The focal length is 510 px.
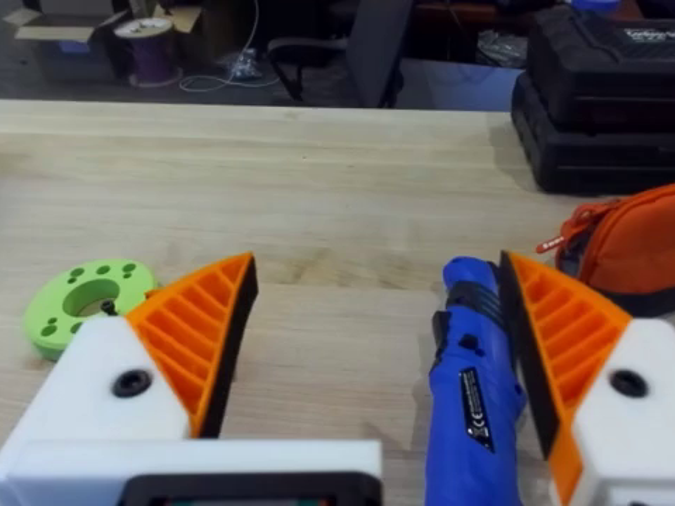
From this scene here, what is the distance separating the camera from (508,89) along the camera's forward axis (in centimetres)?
139.9

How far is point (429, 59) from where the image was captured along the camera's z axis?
1.601 meters

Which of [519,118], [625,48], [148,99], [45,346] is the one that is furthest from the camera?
[148,99]

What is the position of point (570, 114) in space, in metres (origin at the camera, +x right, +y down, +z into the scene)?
(0.206, -0.123, 0.440)

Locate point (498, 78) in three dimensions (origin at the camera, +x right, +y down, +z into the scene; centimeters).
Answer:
(46.3, -50.5, 144.2)

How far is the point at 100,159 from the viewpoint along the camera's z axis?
0.568m

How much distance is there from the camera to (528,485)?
0.280 meters

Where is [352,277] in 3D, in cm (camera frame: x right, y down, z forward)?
(1.2, 2.0, 41.2)

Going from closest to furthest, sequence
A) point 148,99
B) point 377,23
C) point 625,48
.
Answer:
point 625,48, point 377,23, point 148,99

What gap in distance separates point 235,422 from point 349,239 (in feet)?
0.607

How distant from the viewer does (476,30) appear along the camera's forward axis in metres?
1.392

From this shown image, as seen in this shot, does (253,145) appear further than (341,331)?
Yes

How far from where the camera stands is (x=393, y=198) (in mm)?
489

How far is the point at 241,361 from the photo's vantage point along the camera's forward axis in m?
0.356

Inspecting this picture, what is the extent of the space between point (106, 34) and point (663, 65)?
3052 millimetres

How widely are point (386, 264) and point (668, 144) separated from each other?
0.275 metres

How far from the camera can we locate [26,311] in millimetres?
403

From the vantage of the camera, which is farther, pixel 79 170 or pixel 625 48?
pixel 79 170

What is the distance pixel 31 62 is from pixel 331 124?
3271 mm

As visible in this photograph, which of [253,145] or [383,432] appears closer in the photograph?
[383,432]

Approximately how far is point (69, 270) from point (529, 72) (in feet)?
1.578

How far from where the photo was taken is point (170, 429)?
113 mm

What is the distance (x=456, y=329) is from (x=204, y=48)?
301.5 centimetres
